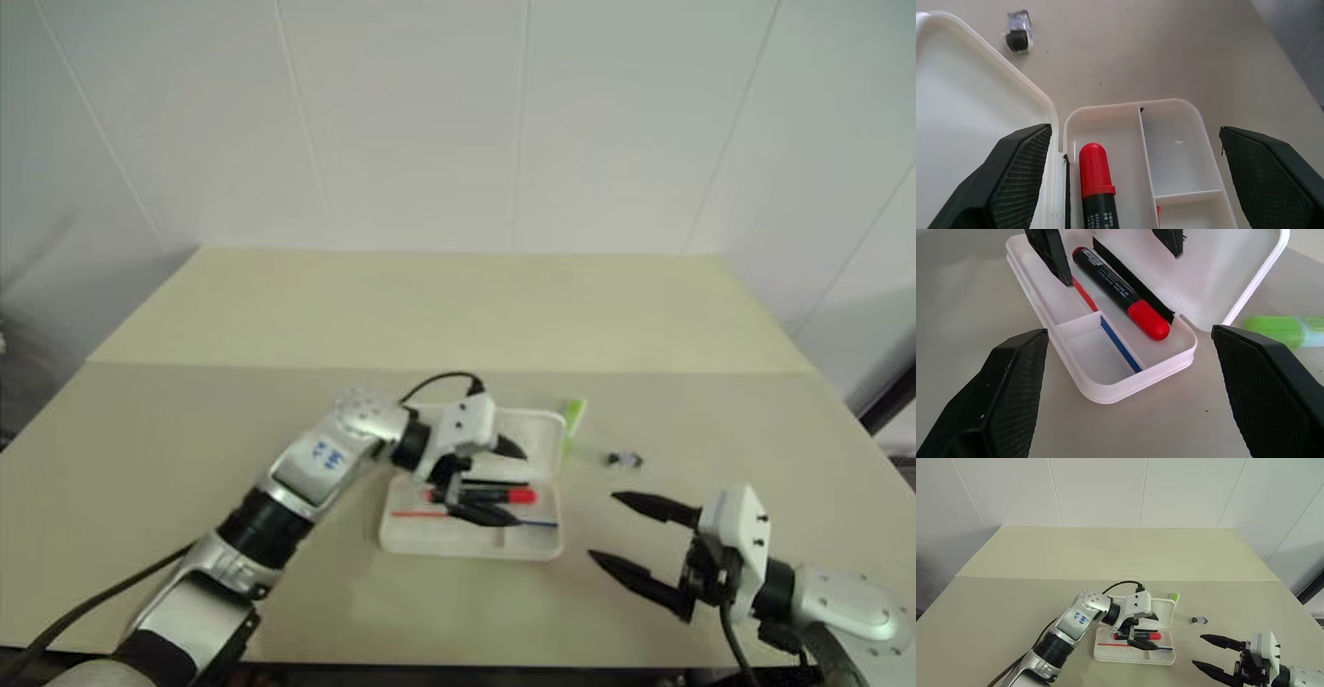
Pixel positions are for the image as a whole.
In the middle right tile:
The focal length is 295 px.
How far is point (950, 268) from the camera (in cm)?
28.9
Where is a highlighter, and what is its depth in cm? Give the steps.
Location: (1302, 330)
Edge pixels: (1296, 317), (1296, 348)
Span in pixels = 348 − 317 = 31 px
Physical span ≈ 2.4 cm
Distance = focal length × physical span ÷ span in pixels = 295 × 2.4 ÷ 31 = 22.8 cm
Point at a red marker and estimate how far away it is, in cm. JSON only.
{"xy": [1120, 292], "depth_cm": 25.4}
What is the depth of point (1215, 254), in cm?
21.0
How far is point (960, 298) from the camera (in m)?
0.26
